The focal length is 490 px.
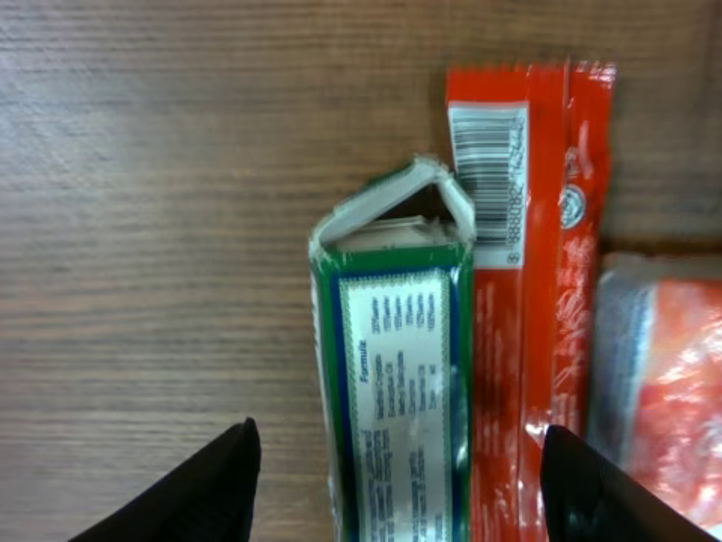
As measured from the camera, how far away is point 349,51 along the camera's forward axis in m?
0.103

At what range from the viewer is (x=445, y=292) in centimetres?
8.3

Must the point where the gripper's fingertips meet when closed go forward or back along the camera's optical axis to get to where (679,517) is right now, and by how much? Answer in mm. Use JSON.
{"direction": "back", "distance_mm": 37}

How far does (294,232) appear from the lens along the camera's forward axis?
113 millimetres

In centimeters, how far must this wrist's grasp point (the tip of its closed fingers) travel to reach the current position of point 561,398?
3.9

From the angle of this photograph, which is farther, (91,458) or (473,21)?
(91,458)

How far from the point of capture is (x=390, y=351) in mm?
85

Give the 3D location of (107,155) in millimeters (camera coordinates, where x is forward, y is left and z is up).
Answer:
(112, 56, 26)

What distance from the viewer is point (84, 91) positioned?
109 millimetres

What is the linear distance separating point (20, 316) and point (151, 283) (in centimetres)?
3.4

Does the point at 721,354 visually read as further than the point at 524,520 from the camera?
No

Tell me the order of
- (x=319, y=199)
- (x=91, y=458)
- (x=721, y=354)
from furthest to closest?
1. (x=91, y=458)
2. (x=319, y=199)
3. (x=721, y=354)

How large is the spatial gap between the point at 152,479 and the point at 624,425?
117 millimetres

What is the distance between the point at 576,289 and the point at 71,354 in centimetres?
12.0

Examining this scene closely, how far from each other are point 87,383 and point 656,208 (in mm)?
143

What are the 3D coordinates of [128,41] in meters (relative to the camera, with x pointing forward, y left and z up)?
(0.106, 0.049, 0.048)

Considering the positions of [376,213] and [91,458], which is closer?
[376,213]

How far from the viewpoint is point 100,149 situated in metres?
0.112

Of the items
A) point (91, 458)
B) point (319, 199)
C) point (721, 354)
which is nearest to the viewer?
point (721, 354)

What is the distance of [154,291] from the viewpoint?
119mm

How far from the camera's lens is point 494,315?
0.102 meters

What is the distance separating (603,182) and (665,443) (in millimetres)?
55

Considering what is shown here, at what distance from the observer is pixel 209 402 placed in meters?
0.125

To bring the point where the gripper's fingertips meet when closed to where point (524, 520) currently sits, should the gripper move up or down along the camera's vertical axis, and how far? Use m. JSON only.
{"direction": "down", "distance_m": 0.025}

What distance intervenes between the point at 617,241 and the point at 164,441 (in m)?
0.122

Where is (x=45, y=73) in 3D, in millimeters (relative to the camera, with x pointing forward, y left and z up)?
(109, 67, 42)

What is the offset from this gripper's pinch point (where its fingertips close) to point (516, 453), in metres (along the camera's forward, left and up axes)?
(0.014, -0.028, -0.007)
